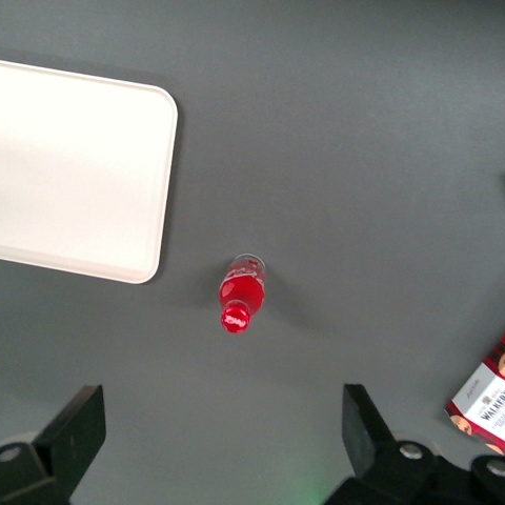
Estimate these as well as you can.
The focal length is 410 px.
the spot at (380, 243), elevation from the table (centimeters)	0.0
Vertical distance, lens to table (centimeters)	55.8
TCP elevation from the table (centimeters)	41.7
